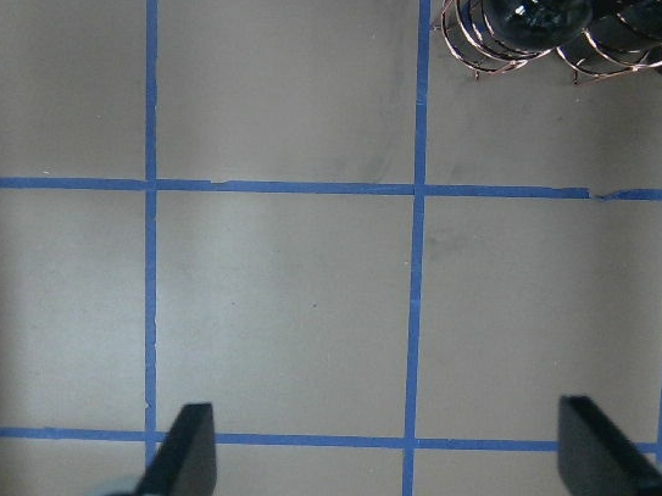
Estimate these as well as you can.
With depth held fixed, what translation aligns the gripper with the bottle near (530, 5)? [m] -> 0.098 m right / 0.158 m up
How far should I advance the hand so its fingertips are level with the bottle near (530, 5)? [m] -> 0.183 m
